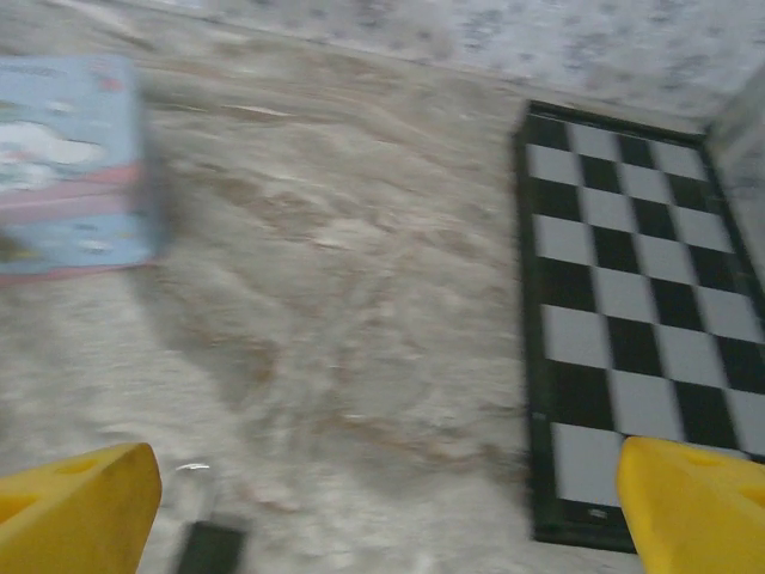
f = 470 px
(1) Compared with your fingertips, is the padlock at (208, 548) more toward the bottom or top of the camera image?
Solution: Bottom
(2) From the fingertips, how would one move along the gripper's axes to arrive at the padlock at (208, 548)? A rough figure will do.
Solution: Left by 93 millimeters, down by 155 millimeters and forward by 92 millimeters
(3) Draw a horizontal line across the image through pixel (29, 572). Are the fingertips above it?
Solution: Yes
